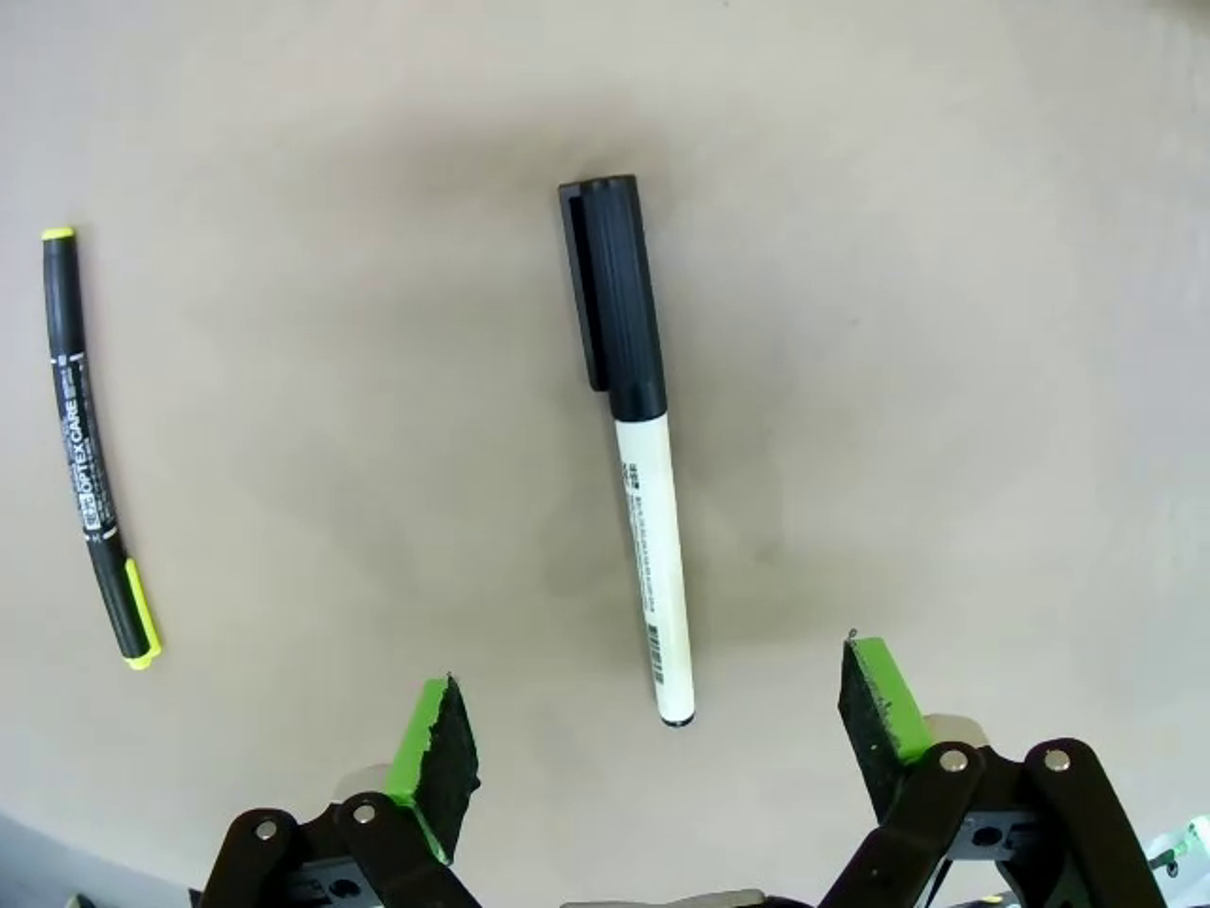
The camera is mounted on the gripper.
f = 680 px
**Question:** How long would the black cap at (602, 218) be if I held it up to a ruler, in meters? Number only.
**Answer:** 0.051

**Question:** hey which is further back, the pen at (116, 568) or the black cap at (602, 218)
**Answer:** pen

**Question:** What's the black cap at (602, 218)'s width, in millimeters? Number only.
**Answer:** 16

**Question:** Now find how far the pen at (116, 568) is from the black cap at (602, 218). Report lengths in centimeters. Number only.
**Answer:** 16.8

